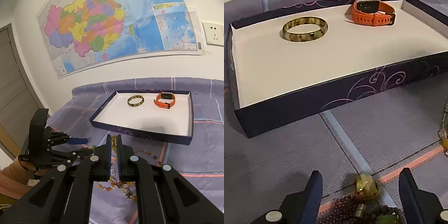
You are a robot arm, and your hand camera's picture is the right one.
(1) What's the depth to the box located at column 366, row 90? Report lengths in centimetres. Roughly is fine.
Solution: That's 19 centimetres.
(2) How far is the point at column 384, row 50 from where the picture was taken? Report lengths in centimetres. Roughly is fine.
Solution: About 25 centimetres.
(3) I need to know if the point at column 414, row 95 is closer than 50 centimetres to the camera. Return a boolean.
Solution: true
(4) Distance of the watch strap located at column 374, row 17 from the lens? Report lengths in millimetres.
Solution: Estimated at 283 millimetres.
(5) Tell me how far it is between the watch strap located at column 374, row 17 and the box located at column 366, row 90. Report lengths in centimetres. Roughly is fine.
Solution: That's roughly 15 centimetres.
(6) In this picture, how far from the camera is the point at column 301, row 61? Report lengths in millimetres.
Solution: That's 232 millimetres.
